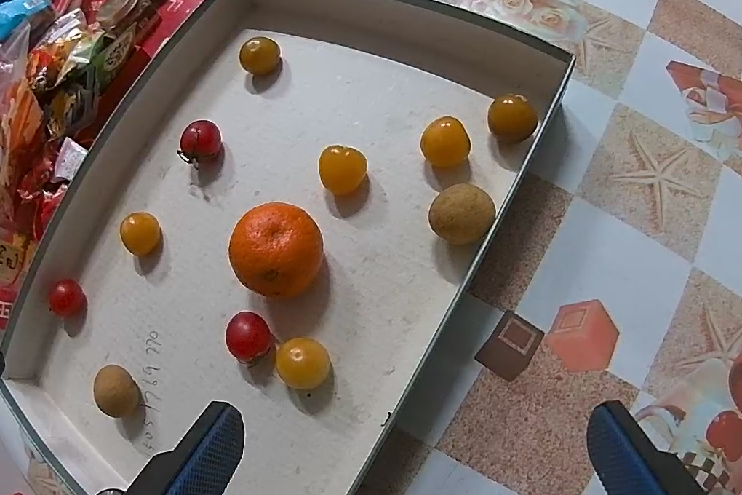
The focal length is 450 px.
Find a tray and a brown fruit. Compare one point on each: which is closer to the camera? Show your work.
Tray: at (374, 60), depth: about 21.7 cm
Brown fruit: at (463, 212), depth: about 17.1 cm
Comparison: 17.1 < 21.7
Closer to the camera: brown fruit
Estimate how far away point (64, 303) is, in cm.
19.1
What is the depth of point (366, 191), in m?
0.200
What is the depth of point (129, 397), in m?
0.175
